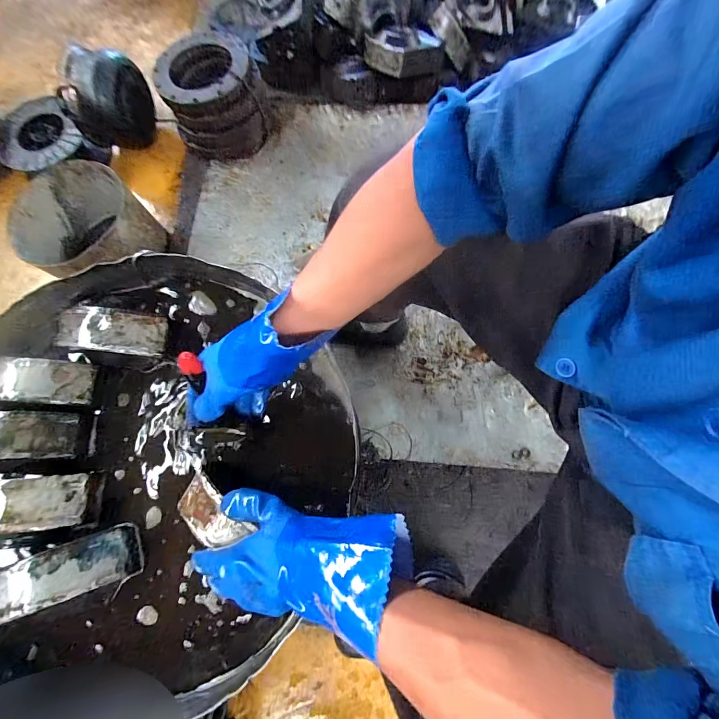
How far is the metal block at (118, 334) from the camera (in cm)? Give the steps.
Endpoints: (57, 325), (167, 335)
True size: about 15.4 cm
Size in pixels = sqrt((167 - 57)^2 + (335 - 325)^2) = 110 px
Focal length: about 360 px
Depth = focal length * true size / size in pixels = 360 * 15.4 / 110 = 50.4 cm
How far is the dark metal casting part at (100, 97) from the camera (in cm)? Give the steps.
Endpoints: (106, 48), (106, 148)
True size: about 27.9 cm
Size in pixels = 148 - 48 = 100 px
Depth = focal length * true size / size in pixels = 360 * 27.9 / 100 = 100.4 cm
